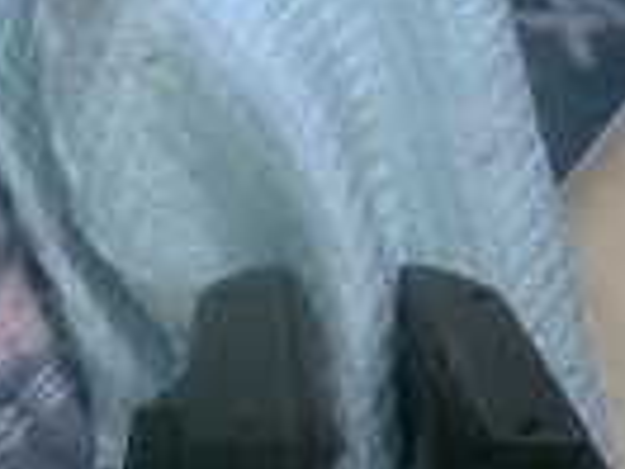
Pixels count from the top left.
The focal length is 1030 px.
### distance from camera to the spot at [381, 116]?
0.10 meters.

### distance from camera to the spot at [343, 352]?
0.09 meters.

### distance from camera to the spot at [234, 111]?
0.10 meters.

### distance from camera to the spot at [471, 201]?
0.10 meters.

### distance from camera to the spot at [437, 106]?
0.10 meters.

